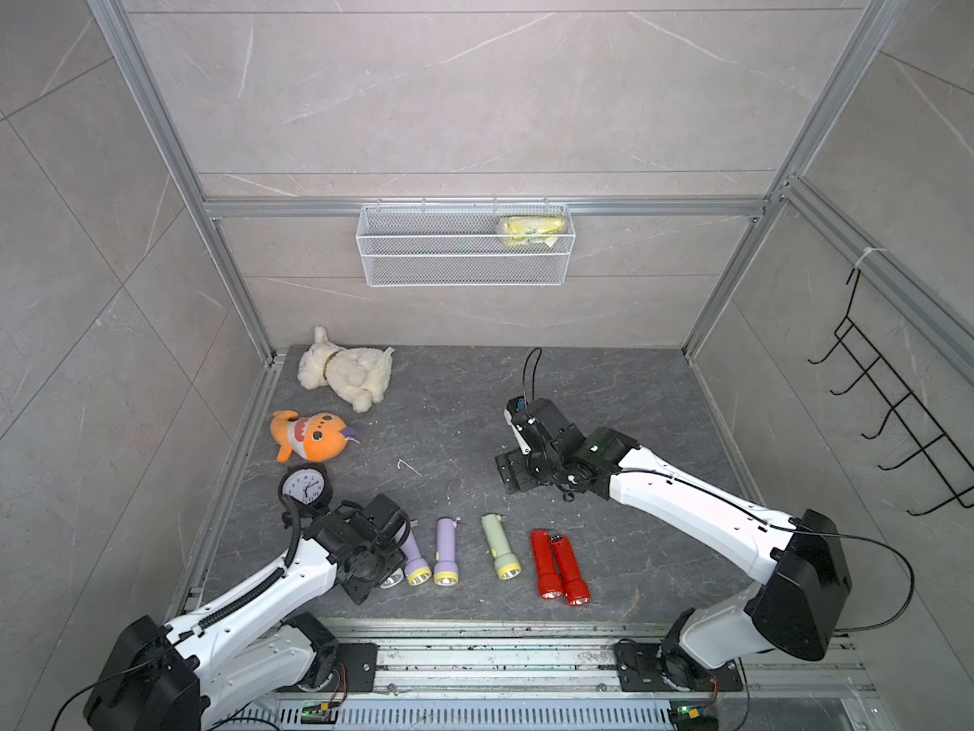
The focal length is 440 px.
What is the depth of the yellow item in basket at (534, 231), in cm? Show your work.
Edges: (506, 231), (562, 231)
Actual span ≈ 10.9 cm
Span in the image = 562 - 506 = 56 px
Distance = focal length * actual span / span in the image = 440 * 10.9 / 56 = 85.6 cm
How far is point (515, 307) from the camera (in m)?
1.166
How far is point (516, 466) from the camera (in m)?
0.722
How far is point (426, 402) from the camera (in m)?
1.117
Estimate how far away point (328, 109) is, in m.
0.808
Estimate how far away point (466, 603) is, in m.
0.821
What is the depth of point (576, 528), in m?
0.911
